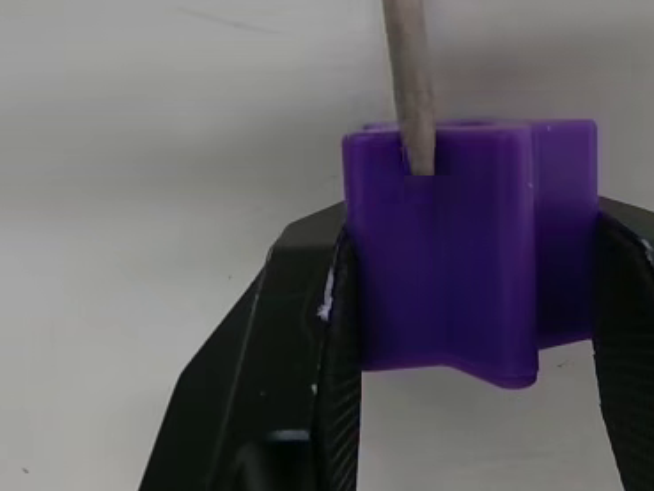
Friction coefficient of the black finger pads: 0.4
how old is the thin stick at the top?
I can't tell the stick's age from a photo.
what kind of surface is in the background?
A plain, pale grey-white surface.
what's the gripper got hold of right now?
It's holding a purple block between its two black fingers.
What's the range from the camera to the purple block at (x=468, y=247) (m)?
Approx. 0.080 meters
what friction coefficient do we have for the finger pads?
The finger pads' friction coefficient is 0.4.
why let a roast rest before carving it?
Resting lets the juices settle, so less runs out when you cut it.
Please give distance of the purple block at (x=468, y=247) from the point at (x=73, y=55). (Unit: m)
Approx. 0.068 meters
